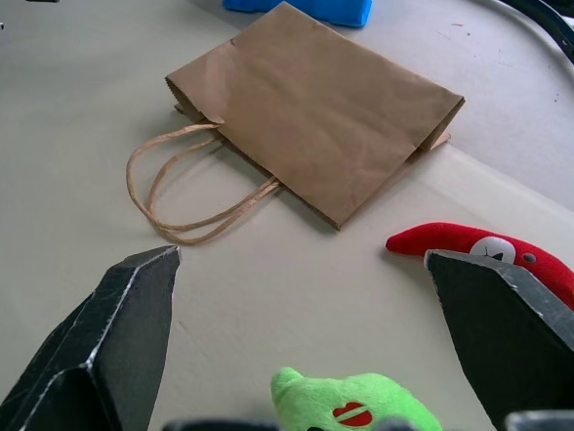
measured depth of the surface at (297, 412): 6.3 inches.
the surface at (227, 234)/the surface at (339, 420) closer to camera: The surface at (339, 420).
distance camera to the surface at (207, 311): 8.9 inches.
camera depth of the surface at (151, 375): 3.0 inches.
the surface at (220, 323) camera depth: 8.8 inches.
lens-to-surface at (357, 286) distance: 9.4 inches.
